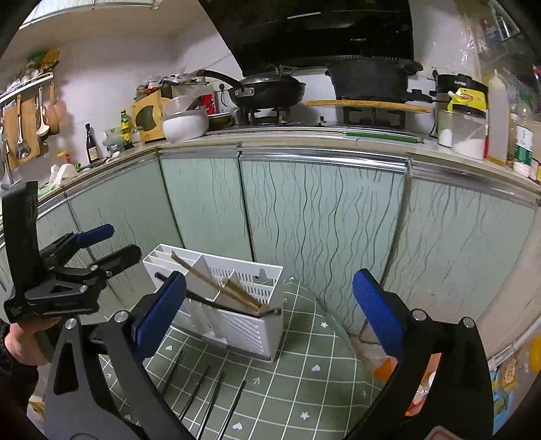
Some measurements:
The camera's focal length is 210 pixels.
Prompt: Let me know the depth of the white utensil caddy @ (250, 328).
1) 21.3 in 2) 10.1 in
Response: 2) 10.1 in

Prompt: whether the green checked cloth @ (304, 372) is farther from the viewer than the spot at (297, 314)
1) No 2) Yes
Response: 1) No

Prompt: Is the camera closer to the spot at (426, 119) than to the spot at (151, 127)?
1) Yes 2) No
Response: 1) Yes

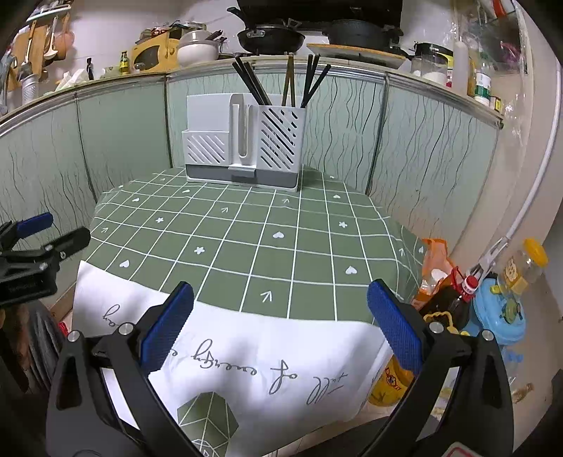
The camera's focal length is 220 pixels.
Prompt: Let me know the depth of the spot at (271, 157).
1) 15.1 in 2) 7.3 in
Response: 1) 15.1 in

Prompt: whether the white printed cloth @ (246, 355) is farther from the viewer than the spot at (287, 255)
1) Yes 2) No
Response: 2) No

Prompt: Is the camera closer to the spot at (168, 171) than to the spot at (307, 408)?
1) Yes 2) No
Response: 2) No

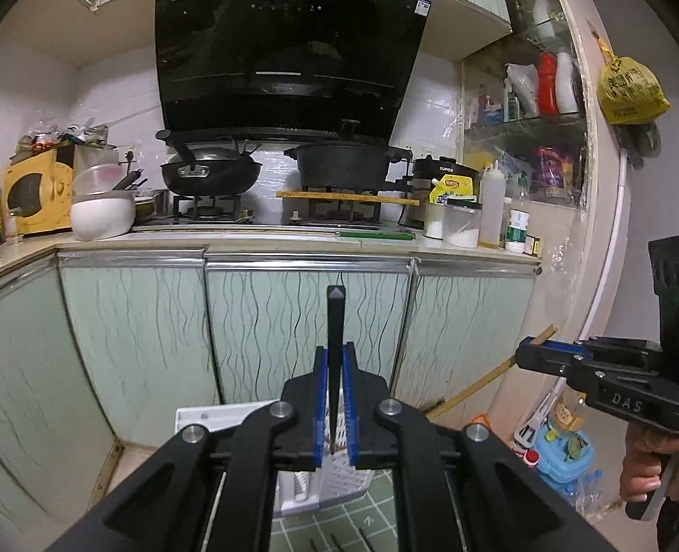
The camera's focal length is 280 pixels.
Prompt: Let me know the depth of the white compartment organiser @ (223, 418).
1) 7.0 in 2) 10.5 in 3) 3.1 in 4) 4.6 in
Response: 2) 10.5 in

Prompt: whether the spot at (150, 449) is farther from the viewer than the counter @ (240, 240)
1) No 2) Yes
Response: 2) Yes

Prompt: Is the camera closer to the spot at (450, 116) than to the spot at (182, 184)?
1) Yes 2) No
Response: 2) No

